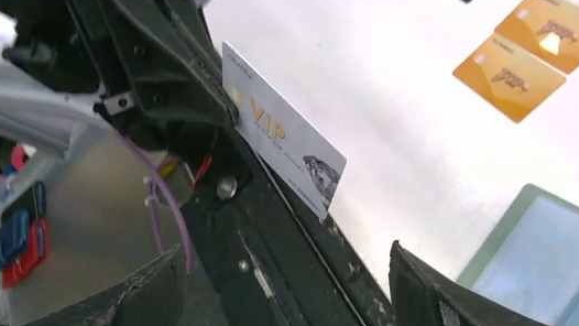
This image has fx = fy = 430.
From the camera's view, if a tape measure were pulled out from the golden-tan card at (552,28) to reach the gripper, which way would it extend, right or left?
left
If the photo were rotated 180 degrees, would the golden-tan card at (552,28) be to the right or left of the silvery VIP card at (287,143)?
left
